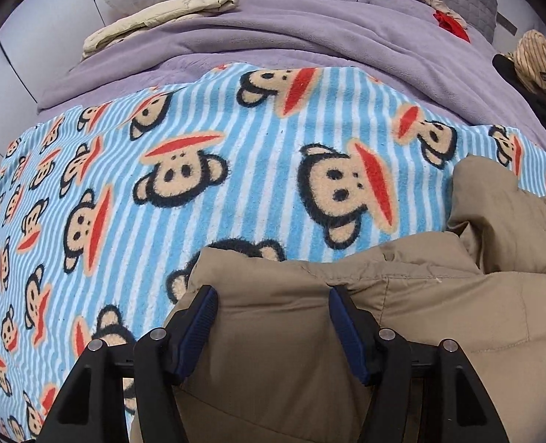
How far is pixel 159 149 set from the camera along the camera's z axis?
0.17 meters

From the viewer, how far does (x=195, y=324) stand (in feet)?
0.26

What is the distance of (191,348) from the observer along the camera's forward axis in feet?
0.23

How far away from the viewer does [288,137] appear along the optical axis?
0.544 ft

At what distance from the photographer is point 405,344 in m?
0.06

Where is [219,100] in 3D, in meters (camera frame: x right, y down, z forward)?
(-0.049, -0.112, 0.183)

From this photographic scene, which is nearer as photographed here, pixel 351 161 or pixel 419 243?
pixel 419 243

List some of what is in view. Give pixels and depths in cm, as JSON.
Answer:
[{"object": "fleece blanket", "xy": [233, 185], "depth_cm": 15.1}, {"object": "lilac plush cover", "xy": [270, 34], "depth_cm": 24.4}]

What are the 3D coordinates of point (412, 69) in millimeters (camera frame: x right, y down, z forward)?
(179, -198, 202)

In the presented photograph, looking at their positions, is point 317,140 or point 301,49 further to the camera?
point 301,49

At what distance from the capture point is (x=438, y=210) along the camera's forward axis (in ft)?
0.46

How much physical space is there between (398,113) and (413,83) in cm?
10.1

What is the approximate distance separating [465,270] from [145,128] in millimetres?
291

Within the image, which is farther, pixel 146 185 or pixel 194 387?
pixel 146 185

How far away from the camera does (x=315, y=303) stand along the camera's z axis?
108mm

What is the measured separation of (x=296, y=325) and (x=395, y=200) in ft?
0.35

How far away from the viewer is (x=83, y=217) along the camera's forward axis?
6.05 inches

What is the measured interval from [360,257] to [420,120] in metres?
0.16
